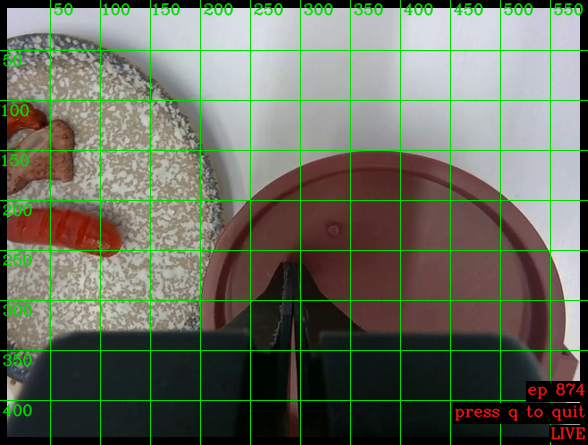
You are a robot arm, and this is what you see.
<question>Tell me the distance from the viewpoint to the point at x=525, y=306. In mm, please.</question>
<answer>145</answer>
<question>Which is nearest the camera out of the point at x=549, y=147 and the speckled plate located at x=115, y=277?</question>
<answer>point at x=549, y=147</answer>
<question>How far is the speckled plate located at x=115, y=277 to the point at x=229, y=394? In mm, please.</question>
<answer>278</answer>
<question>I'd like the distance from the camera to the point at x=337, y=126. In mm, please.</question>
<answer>236</answer>
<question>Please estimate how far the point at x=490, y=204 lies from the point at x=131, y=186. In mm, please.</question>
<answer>236</answer>
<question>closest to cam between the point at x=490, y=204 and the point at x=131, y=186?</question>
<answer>point at x=490, y=204</answer>
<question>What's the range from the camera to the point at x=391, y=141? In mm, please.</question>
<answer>231</answer>
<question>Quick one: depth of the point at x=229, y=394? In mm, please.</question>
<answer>31</answer>
